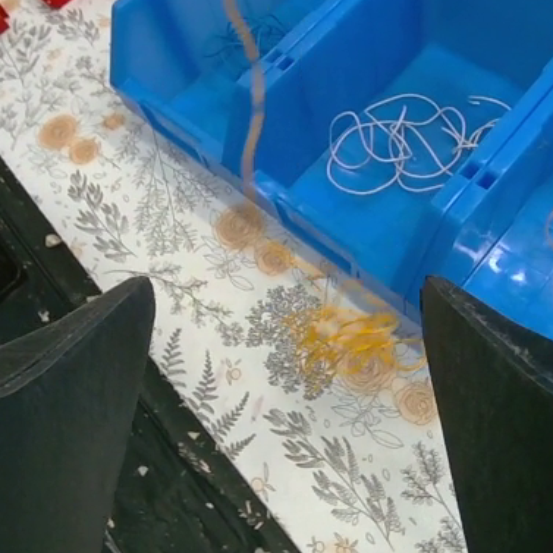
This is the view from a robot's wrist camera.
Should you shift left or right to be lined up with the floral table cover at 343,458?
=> Right
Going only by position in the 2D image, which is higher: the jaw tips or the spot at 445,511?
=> The jaw tips
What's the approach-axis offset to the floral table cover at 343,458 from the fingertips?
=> 3.5 centimetres
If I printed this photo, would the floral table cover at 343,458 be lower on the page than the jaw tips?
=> Yes
